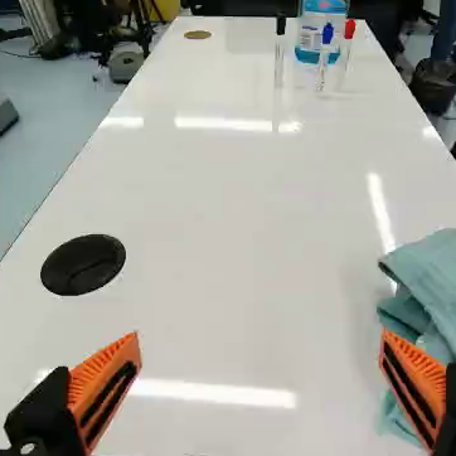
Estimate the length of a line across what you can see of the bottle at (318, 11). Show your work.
True span ≈ 9.1 cm
Edge pixels: (298, 9), (347, 14)
Span in the image = √((347 − 298)² + (14 − 9)²) = 49 px
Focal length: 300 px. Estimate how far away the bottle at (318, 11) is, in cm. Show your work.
Distance = focal length × true span ÷ span in the image = 300 × 9.1 ÷ 49 = 55.7 cm
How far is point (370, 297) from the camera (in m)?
0.314
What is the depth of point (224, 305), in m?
0.306
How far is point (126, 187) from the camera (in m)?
0.426
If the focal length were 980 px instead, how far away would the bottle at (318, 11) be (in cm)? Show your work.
Distance = focal length × true span ÷ span in the image = 980 × 9.1 ÷ 49 = 182.0 cm
